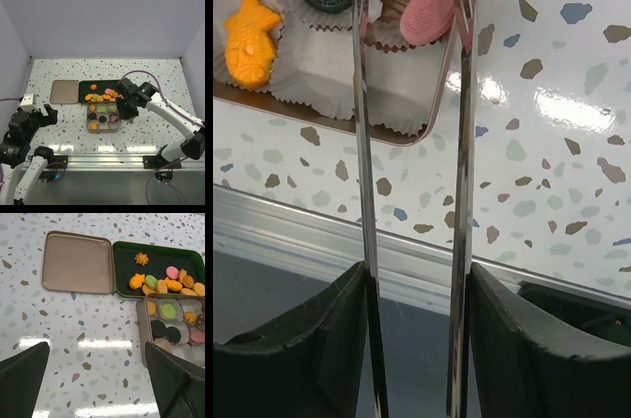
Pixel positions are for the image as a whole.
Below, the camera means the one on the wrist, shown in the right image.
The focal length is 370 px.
From the fingertips, the distance to the pink cookie seen at (423,21) comes to 0.160 m.
To center on the tan tin seen at (437,100), the arm must translate right.
Along where the gripper points, the separation between its tips and the tan tin seen at (437,100) is 0.128 m.
